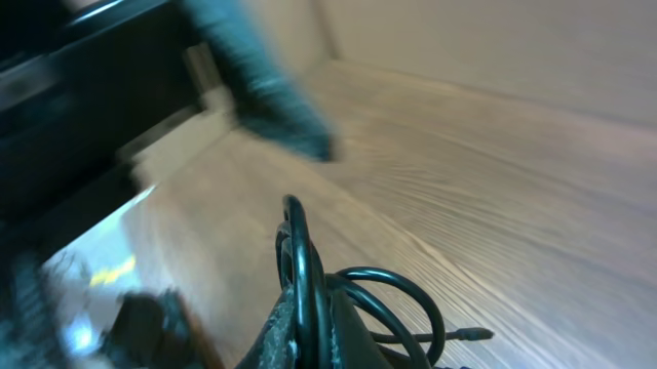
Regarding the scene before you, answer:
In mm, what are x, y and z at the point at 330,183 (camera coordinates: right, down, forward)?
(9, 2, 697)

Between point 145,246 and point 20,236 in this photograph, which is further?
point 145,246

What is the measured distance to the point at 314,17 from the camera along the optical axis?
1.039 m

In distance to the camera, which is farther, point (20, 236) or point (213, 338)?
point (213, 338)

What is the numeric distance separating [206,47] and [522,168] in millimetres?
557

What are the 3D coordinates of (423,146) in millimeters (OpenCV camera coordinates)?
(196, -74, 670)

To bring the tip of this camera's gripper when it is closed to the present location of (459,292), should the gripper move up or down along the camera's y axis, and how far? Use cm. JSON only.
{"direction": "down", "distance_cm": 11.4}

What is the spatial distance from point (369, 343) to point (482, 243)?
18.87 inches

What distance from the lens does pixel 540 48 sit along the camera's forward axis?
1.877 ft

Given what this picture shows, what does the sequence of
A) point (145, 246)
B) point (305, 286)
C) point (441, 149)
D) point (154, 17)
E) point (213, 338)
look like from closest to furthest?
point (305, 286) → point (154, 17) → point (213, 338) → point (441, 149) → point (145, 246)

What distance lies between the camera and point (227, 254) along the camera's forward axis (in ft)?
2.193

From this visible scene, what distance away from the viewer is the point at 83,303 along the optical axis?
0.385 m

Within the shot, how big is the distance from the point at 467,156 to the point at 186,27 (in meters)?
0.572

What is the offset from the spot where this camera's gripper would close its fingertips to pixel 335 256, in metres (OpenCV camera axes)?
(0.016, 0.091, 0.472)

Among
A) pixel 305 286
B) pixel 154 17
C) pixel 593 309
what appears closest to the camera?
pixel 305 286

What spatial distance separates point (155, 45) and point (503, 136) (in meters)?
0.620

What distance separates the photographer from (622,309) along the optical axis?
0.372 metres

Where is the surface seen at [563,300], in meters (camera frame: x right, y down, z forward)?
(0.286, 0.142, 0.398)

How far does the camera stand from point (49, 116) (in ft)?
0.388

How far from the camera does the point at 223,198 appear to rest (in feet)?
2.641

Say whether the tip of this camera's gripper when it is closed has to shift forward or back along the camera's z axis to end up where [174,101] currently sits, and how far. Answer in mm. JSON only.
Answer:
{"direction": "forward", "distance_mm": 53}

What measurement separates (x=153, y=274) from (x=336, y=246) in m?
0.419

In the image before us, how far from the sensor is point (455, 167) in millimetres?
601

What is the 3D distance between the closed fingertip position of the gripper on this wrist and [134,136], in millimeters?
111

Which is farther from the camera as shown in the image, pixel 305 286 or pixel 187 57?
pixel 187 57

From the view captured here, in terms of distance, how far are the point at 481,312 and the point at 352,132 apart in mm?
484

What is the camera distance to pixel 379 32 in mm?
849
